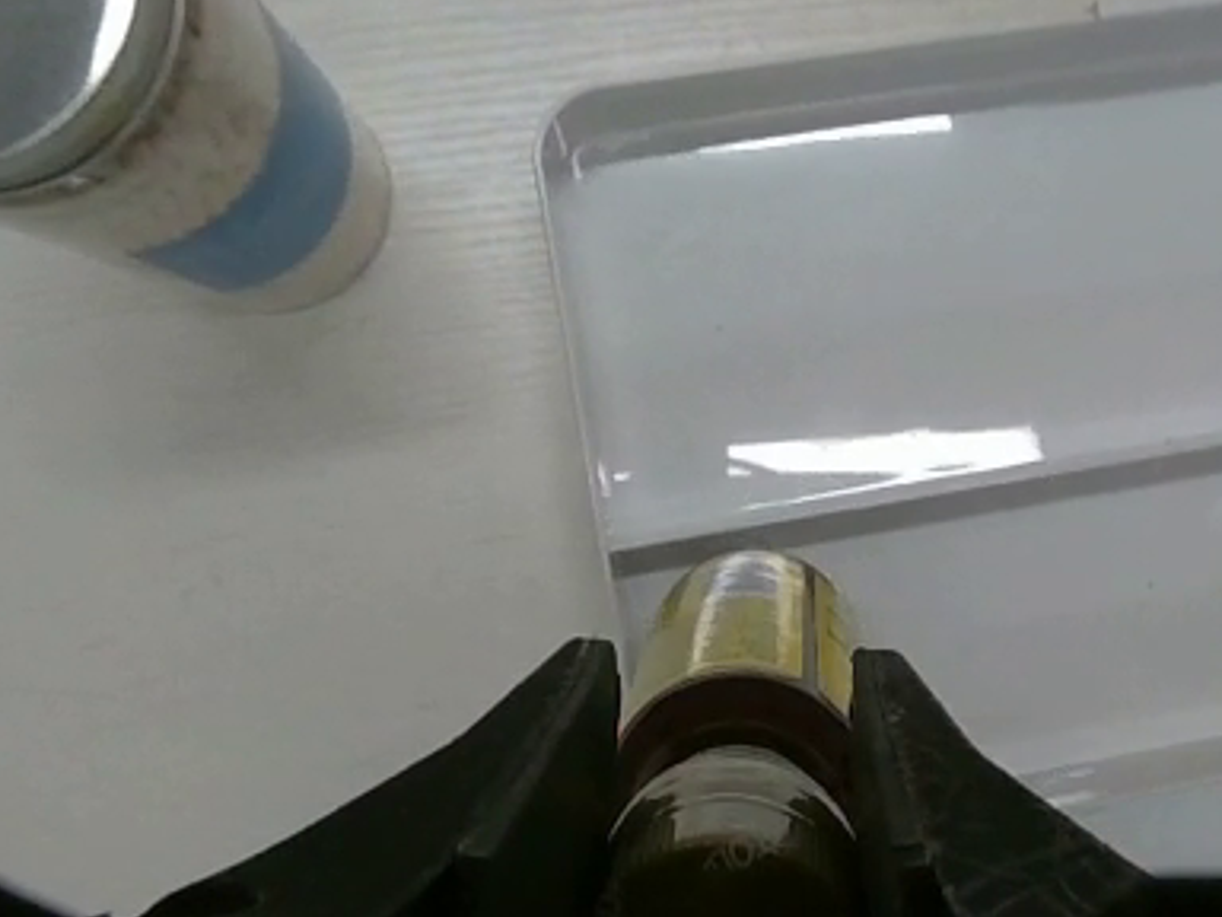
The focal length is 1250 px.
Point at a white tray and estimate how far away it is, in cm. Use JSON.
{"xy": [1096, 332], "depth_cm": 32.5}
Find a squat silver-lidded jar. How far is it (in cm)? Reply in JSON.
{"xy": [20, 42], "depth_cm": 16.4}
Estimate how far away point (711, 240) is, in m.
0.316
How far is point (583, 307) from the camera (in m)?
0.315
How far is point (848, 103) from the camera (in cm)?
31.5
